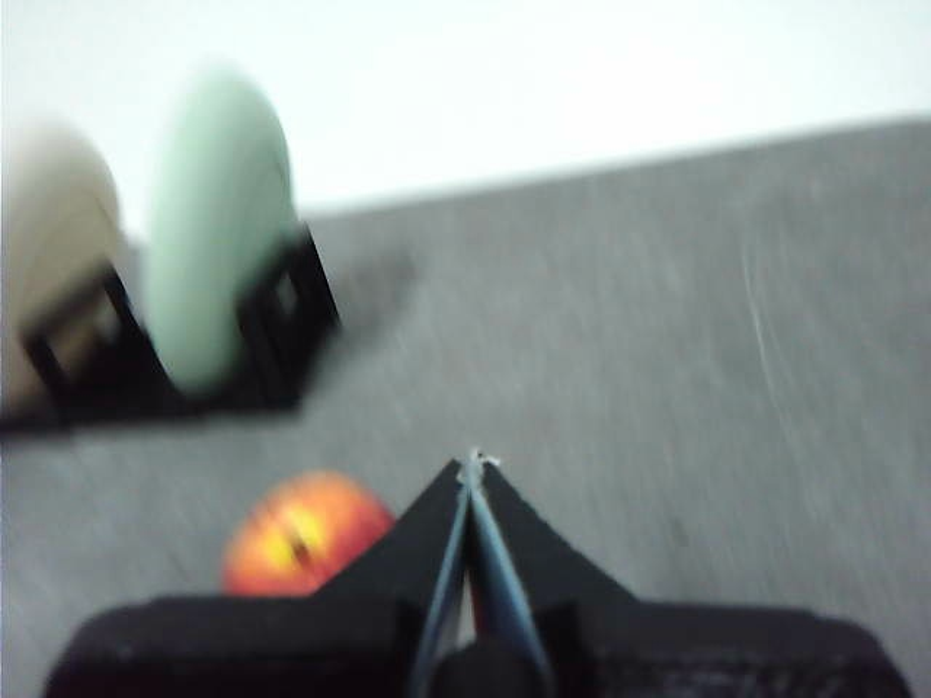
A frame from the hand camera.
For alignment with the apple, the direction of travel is left.
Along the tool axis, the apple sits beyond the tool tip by 9.8 cm.
